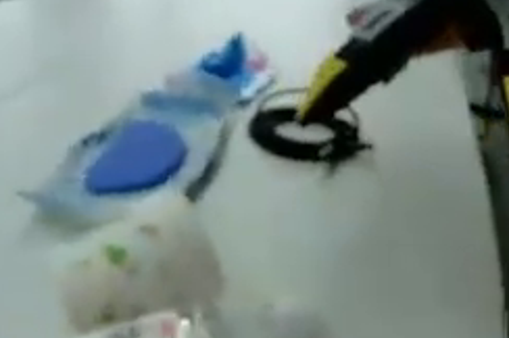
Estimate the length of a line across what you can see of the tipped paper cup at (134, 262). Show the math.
Real size ≈ 8.2 cm
Edges: (59, 274), (216, 249)
Size in the image = √((216 - 59)² + (274 - 249)²) = 159 px
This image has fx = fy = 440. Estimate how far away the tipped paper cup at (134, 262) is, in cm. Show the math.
Depth = focal length · real size / size in the image = 440 · 8.2 / 159 = 22.7 cm
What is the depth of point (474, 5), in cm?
23.4
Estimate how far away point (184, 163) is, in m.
0.377
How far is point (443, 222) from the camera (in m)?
0.330
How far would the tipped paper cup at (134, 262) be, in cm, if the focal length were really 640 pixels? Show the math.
Depth = focal length · real size / size in the image = 640 · 8.2 / 159 = 33.0 cm
